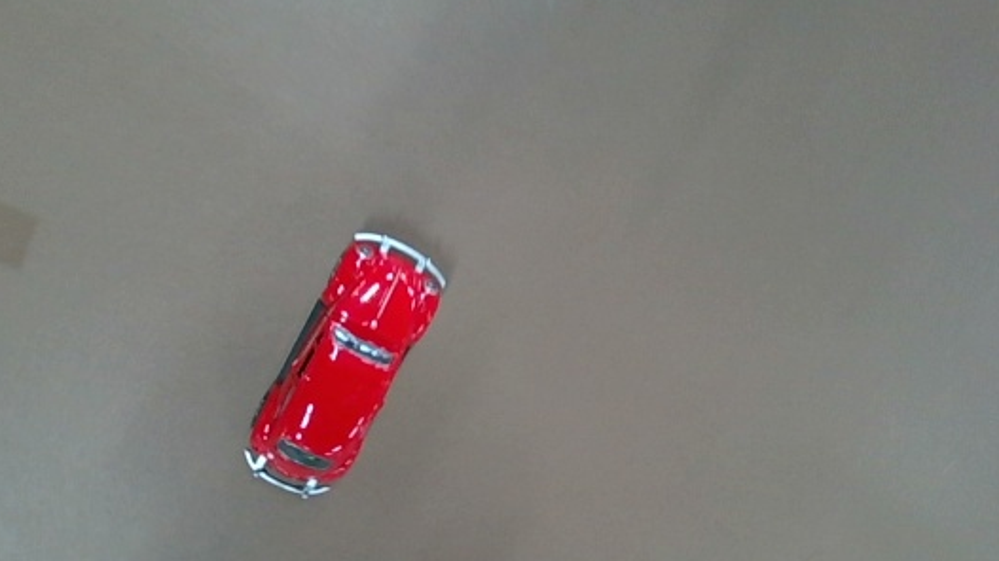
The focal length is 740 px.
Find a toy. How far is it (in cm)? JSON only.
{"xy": [345, 366], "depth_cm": 29.1}
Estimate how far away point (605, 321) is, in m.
0.34
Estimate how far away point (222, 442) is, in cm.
32.3
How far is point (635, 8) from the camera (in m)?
0.31
